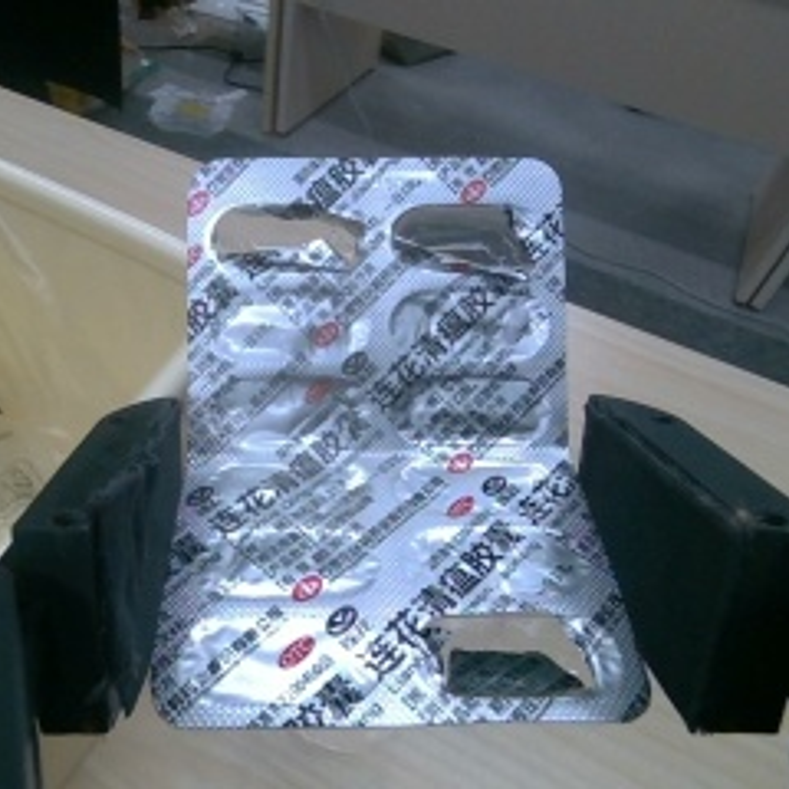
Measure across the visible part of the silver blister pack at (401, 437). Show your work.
True size: about 6.5 cm
Edges: (401, 159), (401, 724)
Apparent size = 724 - 159 = 565 px
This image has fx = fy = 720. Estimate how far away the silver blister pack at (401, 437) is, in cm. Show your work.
Distance from the camera = focal length * true size / apparent size = 720 * 6.5 / 565 = 8.3 cm
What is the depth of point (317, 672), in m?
0.074
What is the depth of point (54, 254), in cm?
24.5
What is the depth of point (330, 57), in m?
1.865
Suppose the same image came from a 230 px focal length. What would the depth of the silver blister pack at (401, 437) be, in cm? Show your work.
Distance from the camera = focal length * true size / apparent size = 230 * 6.5 / 565 = 2.6 cm
